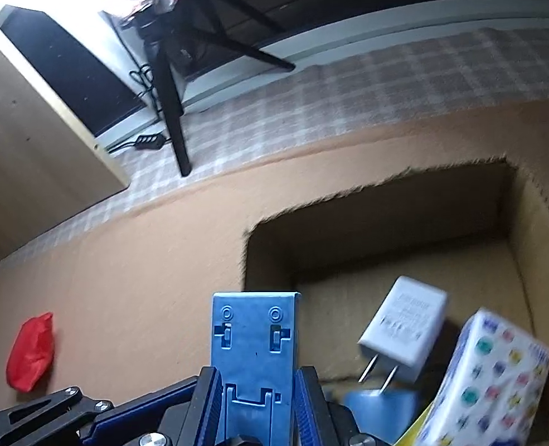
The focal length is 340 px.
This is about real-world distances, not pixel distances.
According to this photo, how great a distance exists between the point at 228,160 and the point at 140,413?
294 mm

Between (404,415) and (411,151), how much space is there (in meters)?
0.20

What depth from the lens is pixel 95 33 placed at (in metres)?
0.35

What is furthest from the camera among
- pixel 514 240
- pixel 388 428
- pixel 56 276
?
pixel 56 276

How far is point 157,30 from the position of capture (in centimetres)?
30.8

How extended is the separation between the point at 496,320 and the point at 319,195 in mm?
172

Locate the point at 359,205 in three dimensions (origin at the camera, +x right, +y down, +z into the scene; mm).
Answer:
(48, -11, 193)

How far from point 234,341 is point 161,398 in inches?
1.44

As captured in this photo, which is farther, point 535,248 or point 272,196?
point 272,196

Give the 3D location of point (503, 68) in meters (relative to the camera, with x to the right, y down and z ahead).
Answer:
(0.233, -0.172, 0.271)

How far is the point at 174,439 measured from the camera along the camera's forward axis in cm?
7.1

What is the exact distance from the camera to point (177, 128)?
367 millimetres

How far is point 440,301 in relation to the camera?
16.4cm

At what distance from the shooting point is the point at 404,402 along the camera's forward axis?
148 mm

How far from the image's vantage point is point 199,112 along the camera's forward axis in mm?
460

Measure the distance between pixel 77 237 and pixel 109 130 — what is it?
0.21 meters

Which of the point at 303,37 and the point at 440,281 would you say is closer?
the point at 440,281

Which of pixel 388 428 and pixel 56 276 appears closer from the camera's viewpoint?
pixel 388 428

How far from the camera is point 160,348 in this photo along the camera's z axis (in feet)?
0.90

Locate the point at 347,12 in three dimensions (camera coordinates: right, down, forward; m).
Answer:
(0.097, -0.284, 0.388)

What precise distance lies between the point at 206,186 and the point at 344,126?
0.15 m

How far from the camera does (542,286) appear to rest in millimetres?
142

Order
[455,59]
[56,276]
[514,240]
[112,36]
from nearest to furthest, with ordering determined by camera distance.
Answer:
[514,240] < [455,59] < [112,36] < [56,276]
